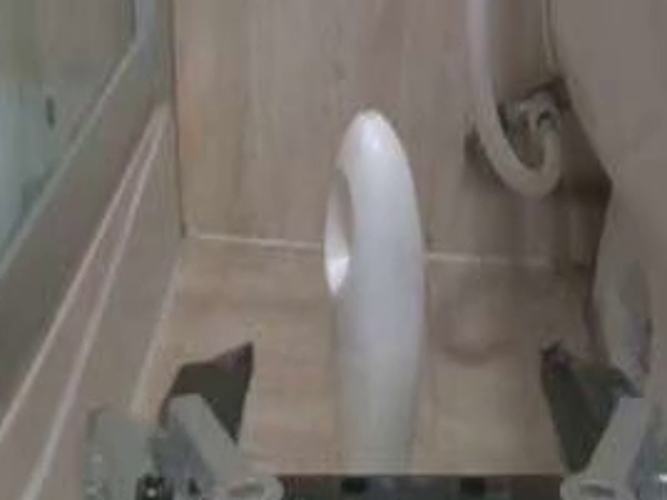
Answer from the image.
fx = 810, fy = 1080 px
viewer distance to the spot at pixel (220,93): 71.9 centimetres
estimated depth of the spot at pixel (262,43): 70.7 centimetres
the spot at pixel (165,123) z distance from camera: 71.2 centimetres
